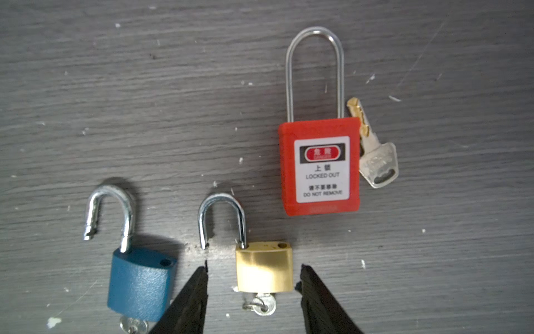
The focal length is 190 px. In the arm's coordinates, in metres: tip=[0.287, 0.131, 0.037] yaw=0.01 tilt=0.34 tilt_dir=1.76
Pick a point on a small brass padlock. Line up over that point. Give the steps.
Small brass padlock: pixel (264, 259)
Spot straight below the gripper: (255, 252)
Offset right in the image ≈ 0.005 m
Offset up in the image ≈ -0.004 m
Image right, in the arm's axes = (cos(yaw), sin(yaw)) = (cos(0.01), sin(0.01)) = (1.000, 0.010)
Image up, in the arm's axes = (-sin(yaw), cos(yaw)) = (-0.010, 1.000)
Move = offset right · image right + offset up · image up = 0.005 · (1.000, 0.010) + (-0.004) · (-0.010, 1.000) = (0.005, -0.004) m
Target = tip + move = (0.287, 0.131) + (0.005, -0.004) = (0.292, 0.127) m
Length of the move = √(0.005² + (-0.004)²) = 0.006 m
Already lined up (within 0.02 m)? 0.006 < 0.02, so yes
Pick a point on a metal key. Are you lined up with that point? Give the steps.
Metal key: pixel (379, 164)
Spot straight below the gripper: (255, 252)
Offset right in the image ≈ 0.074 m
Offset up in the image ≈ 0.050 m
Image right, in the arm's axes = (cos(yaw), sin(yaw)) = (cos(0.01), sin(0.01)) = (1.000, 0.010)
Image up, in the arm's axes = (-sin(yaw), cos(yaw)) = (-0.010, 1.000)
Move = offset right · image right + offset up · image up = 0.074 · (1.000, 0.010) + 0.050 · (-0.010, 1.000) = (0.073, 0.051) m
Target = tip + move = (0.287, 0.131) + (0.073, 0.051) = (0.360, 0.182) m
Length of the move = √(0.073² + 0.051²) = 0.089 m
Lined up (within 0.02 m)? 0.089 ≥ 0.02, so no
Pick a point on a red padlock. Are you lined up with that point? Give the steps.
Red padlock: pixel (319, 145)
Spot straight below the gripper: (255, 252)
Offset right in the image ≈ 0.033 m
Offset up in the image ≈ 0.061 m
Image right, in the arm's axes = (cos(yaw), sin(yaw)) = (cos(0.01), sin(0.01)) = (1.000, 0.010)
Image up, in the arm's axes = (-sin(yaw), cos(yaw)) = (-0.010, 1.000)
Move = offset right · image right + offset up · image up = 0.033 · (1.000, 0.010) + 0.061 · (-0.010, 1.000) = (0.032, 0.061) m
Target = tip + move = (0.287, 0.131) + (0.032, 0.061) = (0.319, 0.192) m
Length of the move = √(0.032² + 0.061²) = 0.069 m
Lined up (within 0.02 m)? 0.069 ≥ 0.02, so no
